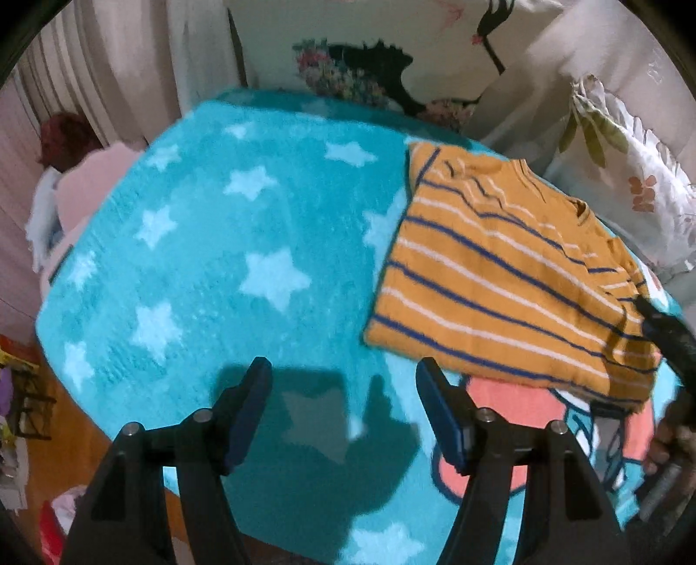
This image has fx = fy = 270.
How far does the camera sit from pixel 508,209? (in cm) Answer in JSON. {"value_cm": 21.9}
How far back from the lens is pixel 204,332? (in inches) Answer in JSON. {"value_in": 7.4}
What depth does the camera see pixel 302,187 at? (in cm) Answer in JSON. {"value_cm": 25.0}
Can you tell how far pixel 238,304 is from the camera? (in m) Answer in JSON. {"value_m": 0.200}
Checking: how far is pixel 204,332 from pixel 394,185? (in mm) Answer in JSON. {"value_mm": 226}
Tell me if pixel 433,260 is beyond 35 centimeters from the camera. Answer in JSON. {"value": false}
